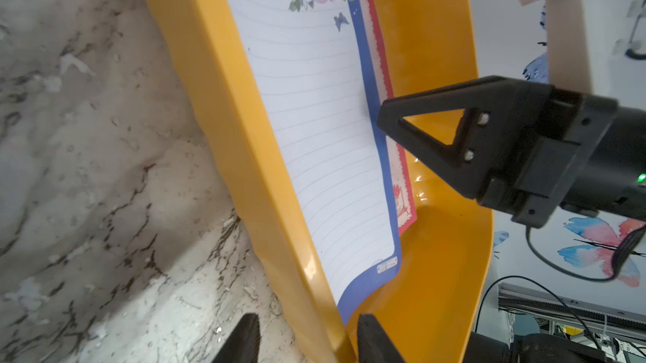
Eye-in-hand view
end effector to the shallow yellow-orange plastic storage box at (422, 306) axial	84 mm
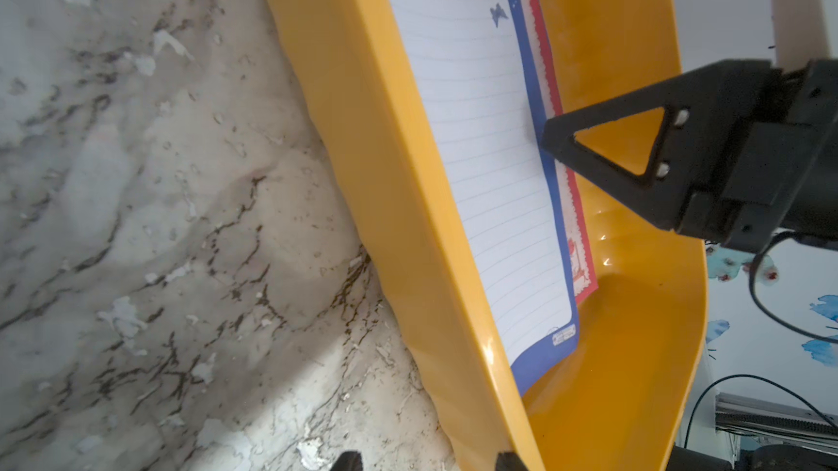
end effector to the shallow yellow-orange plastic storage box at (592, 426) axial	75 mm
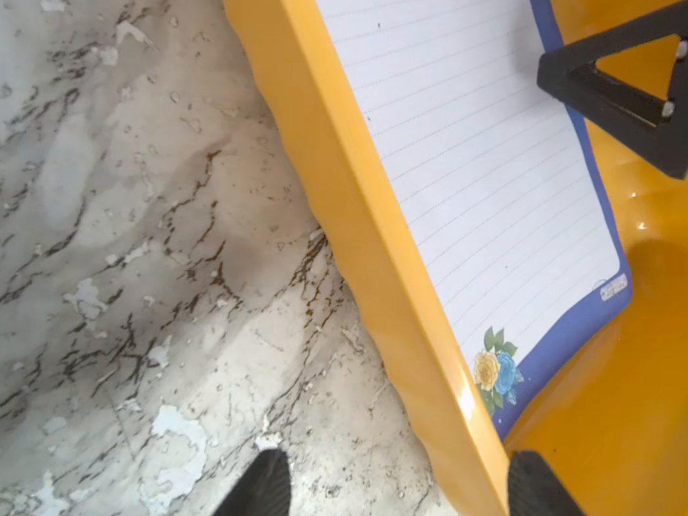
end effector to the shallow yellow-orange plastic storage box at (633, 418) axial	84 mm
